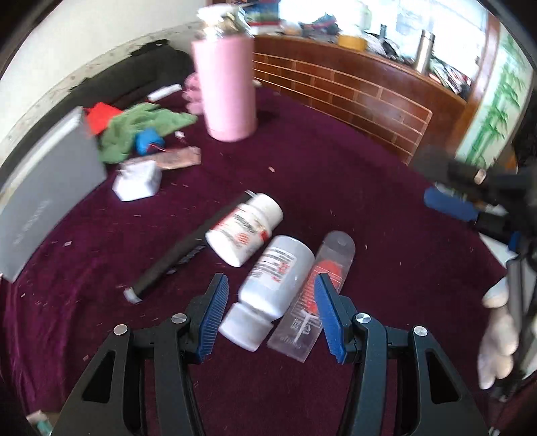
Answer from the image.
width across the white bottle at (x=277, y=277) (centimeters) = 3.2
the white bottle at (x=277, y=277) z-depth (centimeters) = 12.5
